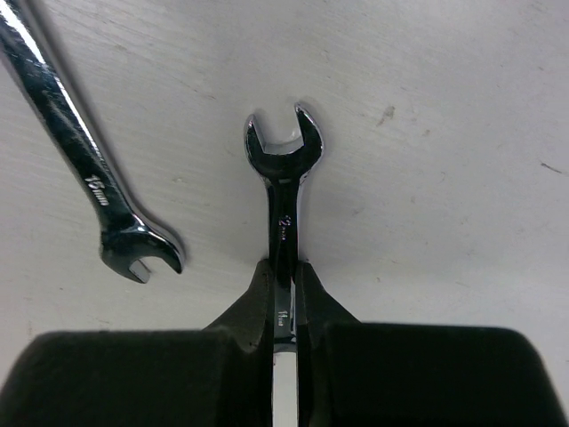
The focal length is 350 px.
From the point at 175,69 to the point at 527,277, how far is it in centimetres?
16.8

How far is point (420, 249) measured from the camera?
0.144 metres

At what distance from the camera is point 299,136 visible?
0.360 feet

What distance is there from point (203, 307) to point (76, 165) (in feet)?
0.284

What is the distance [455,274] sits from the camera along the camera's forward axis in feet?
0.507

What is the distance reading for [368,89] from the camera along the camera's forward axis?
10.1cm

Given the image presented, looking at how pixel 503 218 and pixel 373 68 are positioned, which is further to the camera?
pixel 503 218

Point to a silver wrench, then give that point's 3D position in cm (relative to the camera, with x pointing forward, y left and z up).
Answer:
(283, 169), at (11.3, 0.2, 1.5)

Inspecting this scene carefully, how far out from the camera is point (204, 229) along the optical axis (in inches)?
5.31

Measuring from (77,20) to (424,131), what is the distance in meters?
0.101

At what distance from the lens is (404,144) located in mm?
112

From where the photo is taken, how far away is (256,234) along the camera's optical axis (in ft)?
0.449

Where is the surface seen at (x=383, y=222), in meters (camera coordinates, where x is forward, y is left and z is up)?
(0.134, -0.036, -0.003)

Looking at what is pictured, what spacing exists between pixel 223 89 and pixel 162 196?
4.6 cm

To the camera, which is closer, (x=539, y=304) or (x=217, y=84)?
(x=217, y=84)

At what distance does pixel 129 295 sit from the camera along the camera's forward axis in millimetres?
161

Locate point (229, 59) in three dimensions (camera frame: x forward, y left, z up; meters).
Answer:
(0.095, 0.016, 0.043)

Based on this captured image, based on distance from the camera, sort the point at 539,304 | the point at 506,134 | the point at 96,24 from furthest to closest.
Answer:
1. the point at 539,304
2. the point at 506,134
3. the point at 96,24
